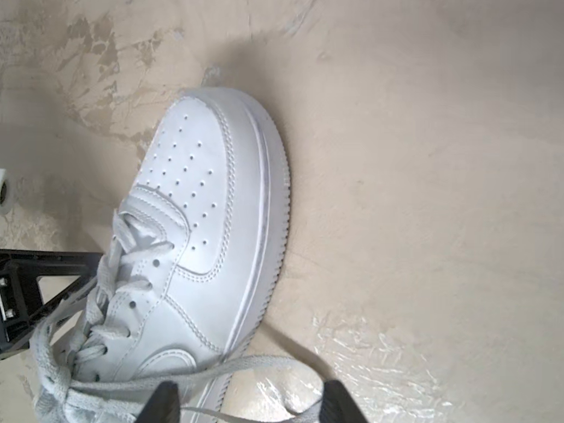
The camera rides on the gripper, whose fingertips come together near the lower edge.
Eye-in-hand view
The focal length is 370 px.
The sneaker — how far ahead of the fingertips along the approach axis?
1: 10.1 cm 2: 43.4 cm 3: 20.9 cm
Answer:
1
Could you work out how far sideways the hand needs to shift to line up with the sneaker?
1: 3.9 cm to the left 2: 3.9 cm to the right
Answer:
1
